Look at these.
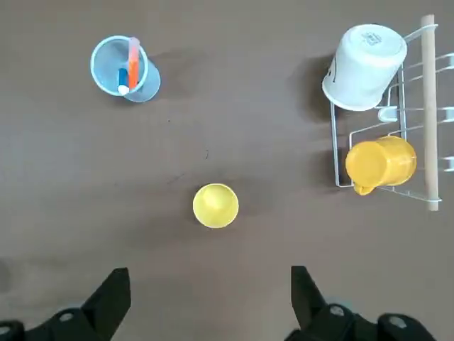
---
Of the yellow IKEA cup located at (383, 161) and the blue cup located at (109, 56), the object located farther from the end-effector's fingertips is the blue cup.
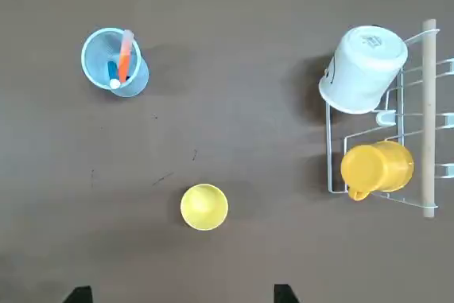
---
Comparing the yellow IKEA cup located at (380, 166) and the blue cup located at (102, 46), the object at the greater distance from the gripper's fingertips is the blue cup.
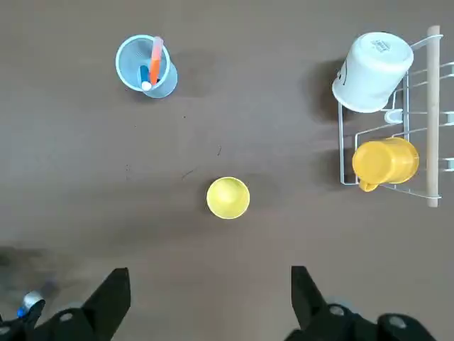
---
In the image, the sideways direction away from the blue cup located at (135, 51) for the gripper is right.
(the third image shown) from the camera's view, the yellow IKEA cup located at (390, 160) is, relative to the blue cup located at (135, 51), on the right.
